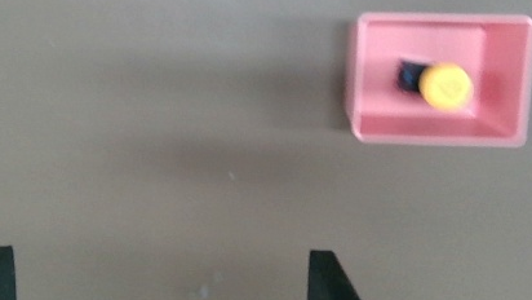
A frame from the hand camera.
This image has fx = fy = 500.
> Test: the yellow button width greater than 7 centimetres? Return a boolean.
false
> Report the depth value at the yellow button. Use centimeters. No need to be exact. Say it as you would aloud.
forty-one centimetres
